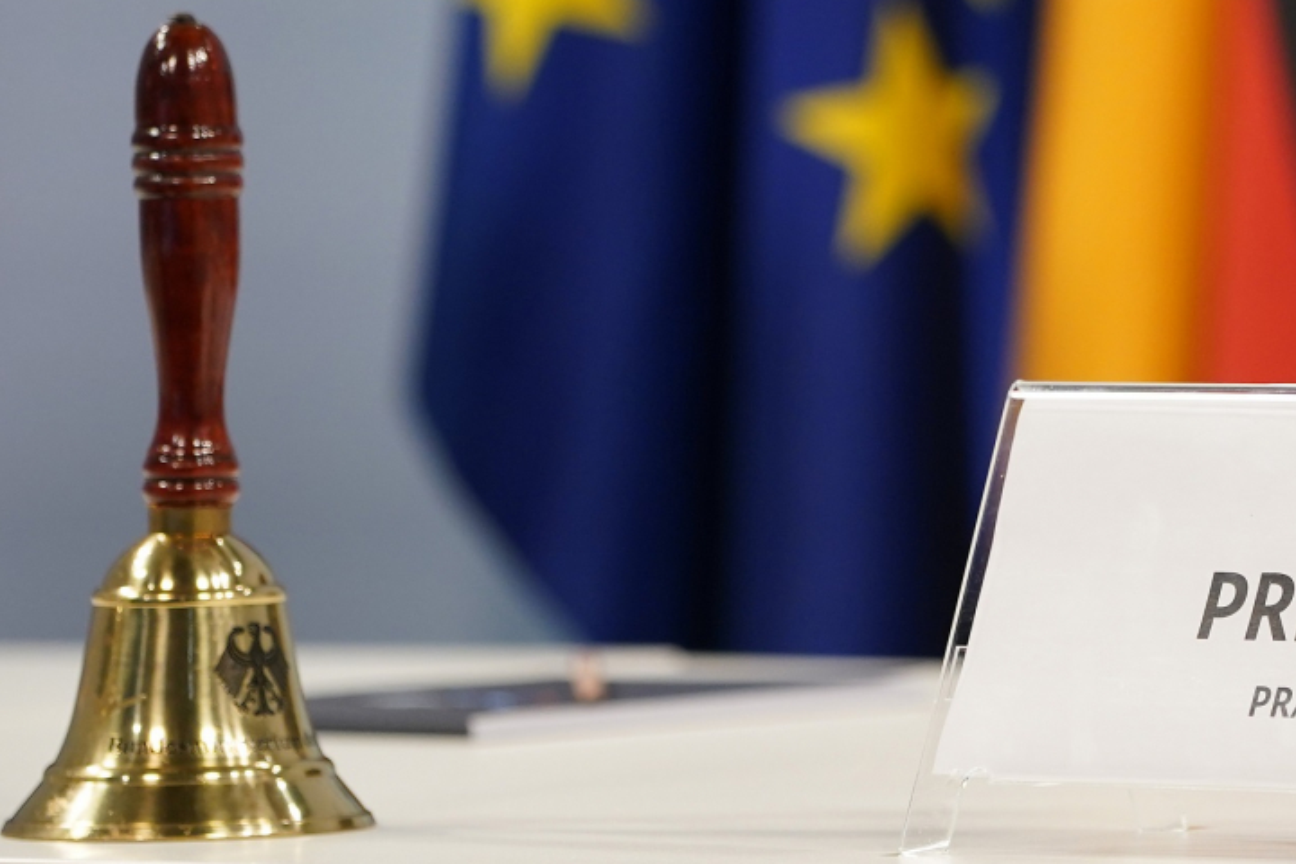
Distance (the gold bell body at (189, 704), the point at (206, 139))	157 millimetres.
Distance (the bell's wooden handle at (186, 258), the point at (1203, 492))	293 millimetres.
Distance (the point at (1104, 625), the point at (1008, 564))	37 millimetres.
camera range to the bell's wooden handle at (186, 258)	1037 millimetres.
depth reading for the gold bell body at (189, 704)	1028 millimetres.
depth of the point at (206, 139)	1030 millimetres.
